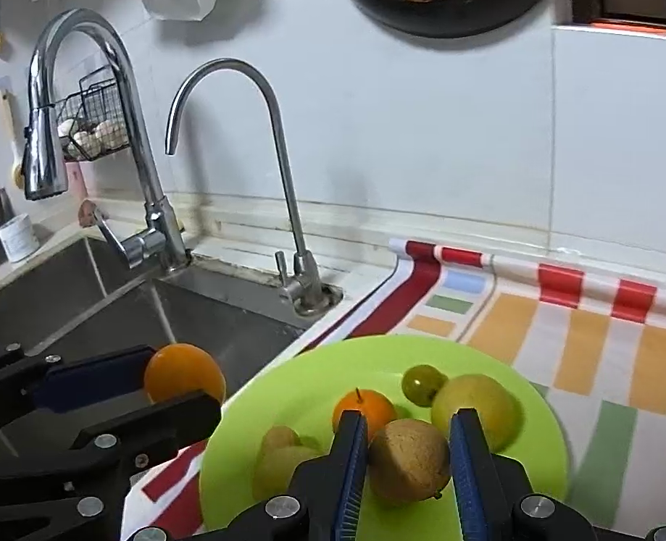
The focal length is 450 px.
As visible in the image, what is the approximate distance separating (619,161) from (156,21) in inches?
25.37

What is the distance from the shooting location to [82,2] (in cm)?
68.2

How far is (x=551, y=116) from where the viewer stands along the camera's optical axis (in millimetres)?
323

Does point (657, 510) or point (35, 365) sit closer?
point (35, 365)

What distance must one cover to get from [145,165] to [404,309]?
40.0cm

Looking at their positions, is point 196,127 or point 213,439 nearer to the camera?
point 213,439

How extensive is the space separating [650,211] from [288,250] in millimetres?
416

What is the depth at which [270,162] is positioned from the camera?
0.556 metres

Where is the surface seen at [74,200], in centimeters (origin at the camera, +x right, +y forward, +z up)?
(-65.9, 98.6, 18.2)

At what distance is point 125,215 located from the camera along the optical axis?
2.865 feet

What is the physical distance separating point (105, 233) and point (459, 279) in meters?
0.472

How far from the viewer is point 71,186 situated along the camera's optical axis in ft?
3.192

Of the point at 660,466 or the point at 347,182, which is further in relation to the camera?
the point at 347,182

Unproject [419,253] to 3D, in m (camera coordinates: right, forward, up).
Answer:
(0.086, 0.445, 0.017)

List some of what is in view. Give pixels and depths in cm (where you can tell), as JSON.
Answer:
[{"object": "yellow-green apple", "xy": [482, 404]}, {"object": "small green fruit", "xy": [422, 384], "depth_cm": 28.1}, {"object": "mandarin", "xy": [364, 404]}, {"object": "brown kiwi-like fruit", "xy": [410, 459], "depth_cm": 10.7}]

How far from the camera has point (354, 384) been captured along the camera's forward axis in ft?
1.034

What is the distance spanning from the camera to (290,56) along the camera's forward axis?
18.09 inches

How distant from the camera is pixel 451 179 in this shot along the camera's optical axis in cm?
41.1
